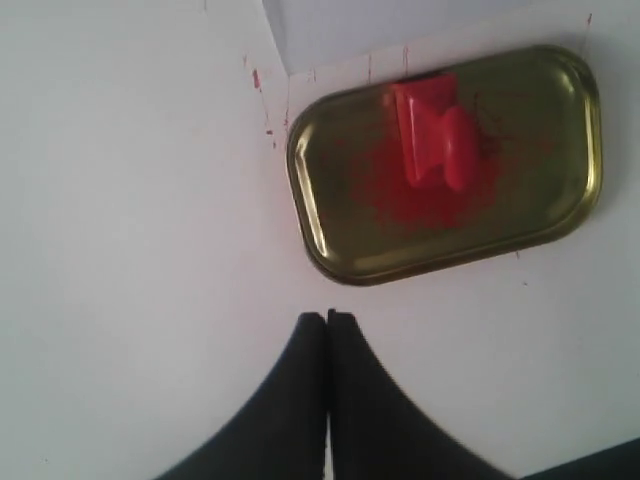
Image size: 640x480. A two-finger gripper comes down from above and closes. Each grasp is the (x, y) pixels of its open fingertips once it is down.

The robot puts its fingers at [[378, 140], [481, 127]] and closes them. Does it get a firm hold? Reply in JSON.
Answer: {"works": true}

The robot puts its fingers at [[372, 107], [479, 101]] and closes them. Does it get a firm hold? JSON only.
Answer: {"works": true}

